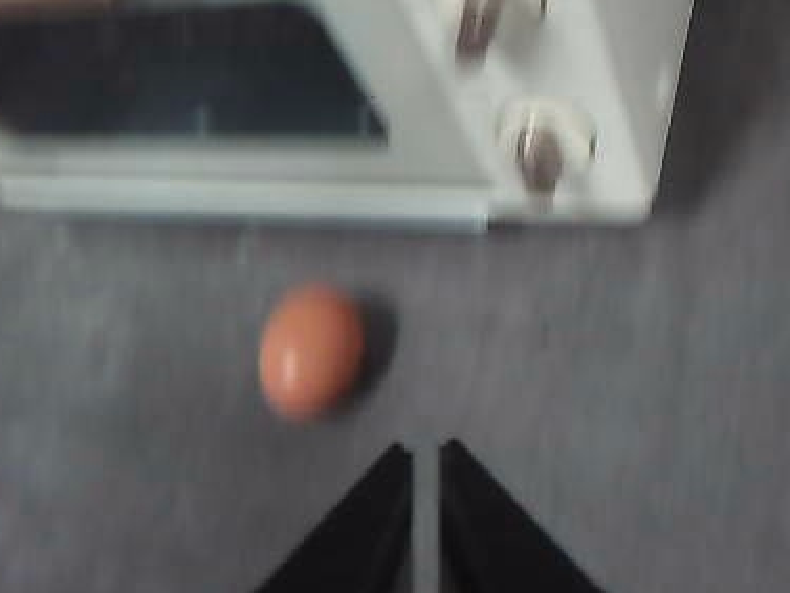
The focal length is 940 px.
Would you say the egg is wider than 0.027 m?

yes

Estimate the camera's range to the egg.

about 0.389 m

